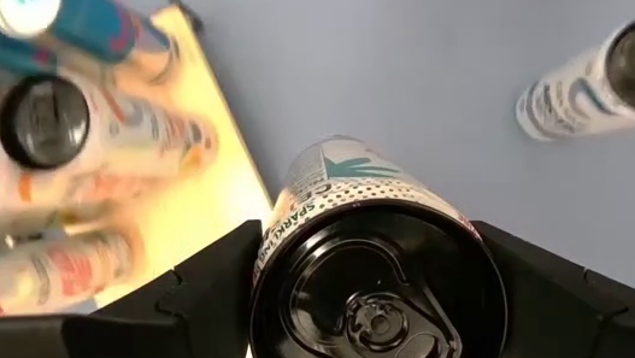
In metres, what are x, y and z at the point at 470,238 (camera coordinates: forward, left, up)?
(0.081, -0.032, -0.012)

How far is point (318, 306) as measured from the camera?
8.2cm

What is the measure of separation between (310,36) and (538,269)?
1.195 feet

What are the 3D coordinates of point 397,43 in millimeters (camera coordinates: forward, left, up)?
(380, -79, 134)

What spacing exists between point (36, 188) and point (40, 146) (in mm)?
39

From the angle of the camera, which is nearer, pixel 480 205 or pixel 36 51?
pixel 36 51

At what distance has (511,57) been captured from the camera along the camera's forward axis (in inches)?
14.20

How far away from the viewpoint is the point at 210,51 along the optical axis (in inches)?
16.31

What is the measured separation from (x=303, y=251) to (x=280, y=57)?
0.351 metres

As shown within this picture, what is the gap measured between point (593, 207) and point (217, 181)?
344 mm

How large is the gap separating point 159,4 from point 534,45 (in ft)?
1.282

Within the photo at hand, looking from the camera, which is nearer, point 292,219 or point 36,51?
point 292,219

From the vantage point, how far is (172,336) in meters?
0.057

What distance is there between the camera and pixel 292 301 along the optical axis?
82mm

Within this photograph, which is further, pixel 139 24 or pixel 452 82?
pixel 452 82

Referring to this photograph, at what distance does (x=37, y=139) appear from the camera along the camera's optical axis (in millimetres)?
216

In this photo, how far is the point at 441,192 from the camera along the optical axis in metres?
0.367

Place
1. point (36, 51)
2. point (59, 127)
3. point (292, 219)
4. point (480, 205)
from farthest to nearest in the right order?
point (480, 205), point (36, 51), point (59, 127), point (292, 219)

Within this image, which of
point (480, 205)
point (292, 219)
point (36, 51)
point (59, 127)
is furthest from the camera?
point (480, 205)

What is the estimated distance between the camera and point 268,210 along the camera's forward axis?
353 millimetres

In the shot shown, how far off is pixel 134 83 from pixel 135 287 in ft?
0.617

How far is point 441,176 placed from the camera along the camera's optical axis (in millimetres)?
368

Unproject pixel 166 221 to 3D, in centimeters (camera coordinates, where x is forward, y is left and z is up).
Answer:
(36.9, 14.0, -3.9)
